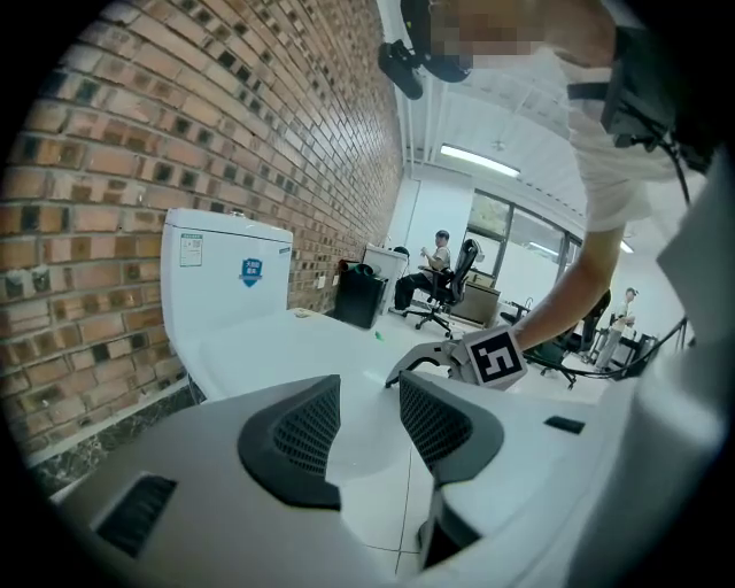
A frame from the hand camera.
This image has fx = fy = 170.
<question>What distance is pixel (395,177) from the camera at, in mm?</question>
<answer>about 2495 mm</answer>
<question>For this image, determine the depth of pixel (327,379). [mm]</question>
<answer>about 99 mm</answer>
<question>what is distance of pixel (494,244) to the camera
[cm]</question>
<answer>about 304.0 cm</answer>
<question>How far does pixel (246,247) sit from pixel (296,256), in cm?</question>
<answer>about 53.2 cm</answer>
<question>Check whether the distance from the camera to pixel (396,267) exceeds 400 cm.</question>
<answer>nope</answer>
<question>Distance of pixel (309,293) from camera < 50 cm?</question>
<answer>nope</answer>
